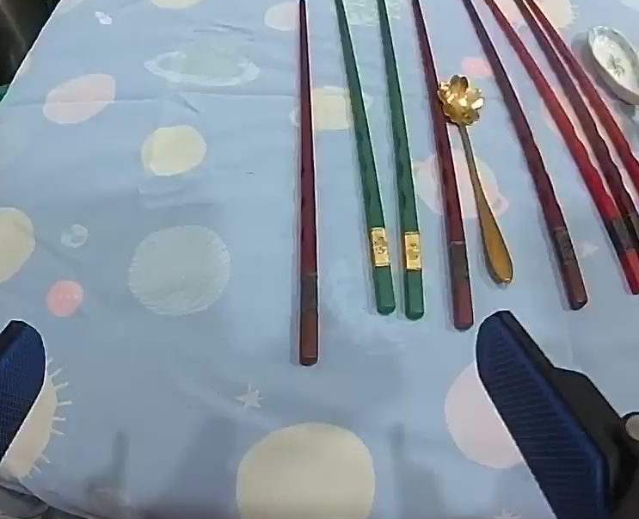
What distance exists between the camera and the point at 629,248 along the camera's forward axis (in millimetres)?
228

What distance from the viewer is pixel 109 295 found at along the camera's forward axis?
0.752 feet

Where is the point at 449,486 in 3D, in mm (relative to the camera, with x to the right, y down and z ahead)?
(52, 90, 190)

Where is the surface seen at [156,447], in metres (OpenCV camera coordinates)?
(-0.063, 0.078, 0.198)

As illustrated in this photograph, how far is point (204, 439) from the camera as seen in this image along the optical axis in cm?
20.0

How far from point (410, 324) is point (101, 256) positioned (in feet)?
0.478

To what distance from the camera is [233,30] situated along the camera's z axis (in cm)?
31.2

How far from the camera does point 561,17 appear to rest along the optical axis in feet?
1.019

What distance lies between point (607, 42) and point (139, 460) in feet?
1.169

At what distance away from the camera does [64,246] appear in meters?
0.241

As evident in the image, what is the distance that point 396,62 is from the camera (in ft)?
0.964

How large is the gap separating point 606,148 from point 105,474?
0.951 feet

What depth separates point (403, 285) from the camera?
0.754 feet

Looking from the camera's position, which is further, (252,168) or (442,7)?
(442,7)

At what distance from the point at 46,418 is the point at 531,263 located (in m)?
0.225

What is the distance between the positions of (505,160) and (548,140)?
0.031 metres

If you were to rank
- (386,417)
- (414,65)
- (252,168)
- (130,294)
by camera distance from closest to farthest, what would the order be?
1. (386,417)
2. (130,294)
3. (252,168)
4. (414,65)

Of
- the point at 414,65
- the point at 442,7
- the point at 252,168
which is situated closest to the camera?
the point at 252,168

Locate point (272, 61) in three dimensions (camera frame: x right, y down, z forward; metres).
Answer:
(-0.027, -0.117, 0.297)

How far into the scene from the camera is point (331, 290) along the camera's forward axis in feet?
0.754

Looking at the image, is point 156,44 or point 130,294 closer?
point 130,294

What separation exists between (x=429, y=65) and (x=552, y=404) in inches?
9.71
